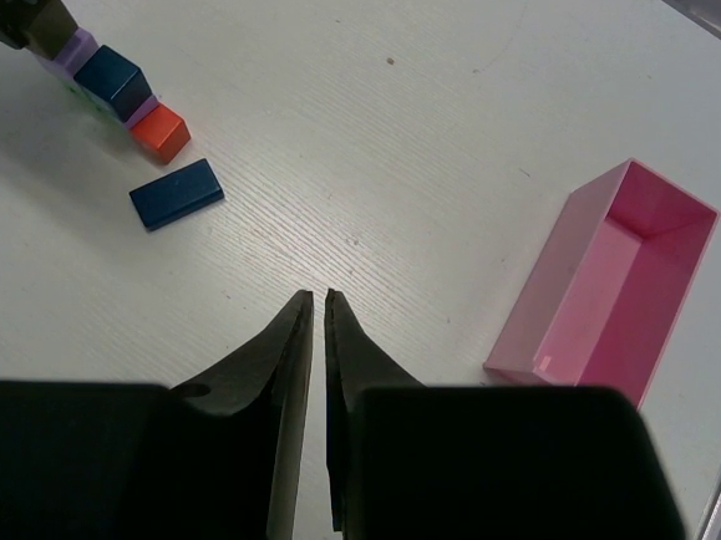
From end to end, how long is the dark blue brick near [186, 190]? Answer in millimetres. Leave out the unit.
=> 58
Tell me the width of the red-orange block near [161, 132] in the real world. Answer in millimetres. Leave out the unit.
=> 32
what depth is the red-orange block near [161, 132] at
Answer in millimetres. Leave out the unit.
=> 340
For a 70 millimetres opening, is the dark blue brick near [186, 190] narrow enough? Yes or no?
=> Yes.
